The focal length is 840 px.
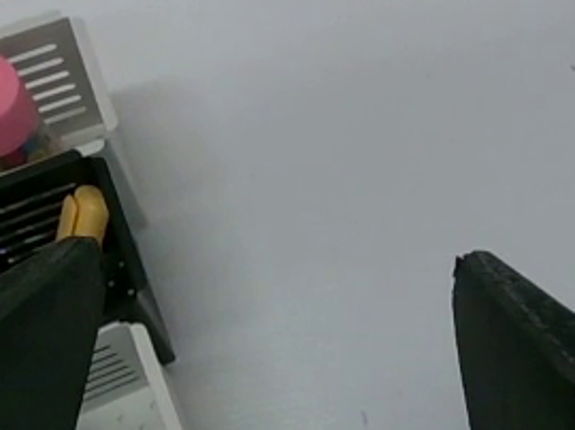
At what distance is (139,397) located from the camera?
438 mm

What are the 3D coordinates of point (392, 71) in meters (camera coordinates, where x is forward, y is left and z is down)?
(0.517, -0.066, -0.090)

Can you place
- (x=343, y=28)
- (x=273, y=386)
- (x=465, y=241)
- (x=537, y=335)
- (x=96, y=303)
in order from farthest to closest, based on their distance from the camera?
(x=343, y=28)
(x=465, y=241)
(x=273, y=386)
(x=96, y=303)
(x=537, y=335)

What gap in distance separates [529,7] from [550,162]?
113 millimetres

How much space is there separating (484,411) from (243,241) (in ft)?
1.176

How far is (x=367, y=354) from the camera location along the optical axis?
44.8cm

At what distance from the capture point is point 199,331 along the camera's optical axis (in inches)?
17.95

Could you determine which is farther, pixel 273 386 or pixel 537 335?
pixel 273 386

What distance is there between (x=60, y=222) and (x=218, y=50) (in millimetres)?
167

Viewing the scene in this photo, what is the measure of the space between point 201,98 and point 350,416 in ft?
0.687

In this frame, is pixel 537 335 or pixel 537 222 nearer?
pixel 537 335

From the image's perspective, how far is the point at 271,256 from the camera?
0.471 m

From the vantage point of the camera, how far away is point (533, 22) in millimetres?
529

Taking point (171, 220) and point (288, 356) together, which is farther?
point (171, 220)

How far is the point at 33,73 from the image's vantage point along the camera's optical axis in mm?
438

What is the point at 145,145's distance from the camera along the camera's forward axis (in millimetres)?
502

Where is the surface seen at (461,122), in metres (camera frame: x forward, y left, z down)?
(0.502, -0.105, -0.056)

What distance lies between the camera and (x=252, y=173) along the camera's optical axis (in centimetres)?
49.3

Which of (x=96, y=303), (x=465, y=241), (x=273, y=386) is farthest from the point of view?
(x=465, y=241)

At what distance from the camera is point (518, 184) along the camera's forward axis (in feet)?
1.591

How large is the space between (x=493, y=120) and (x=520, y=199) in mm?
54

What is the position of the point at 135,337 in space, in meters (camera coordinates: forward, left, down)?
(0.348, 0.062, 0.050)

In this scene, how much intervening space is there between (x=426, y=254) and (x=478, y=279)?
1.137 feet
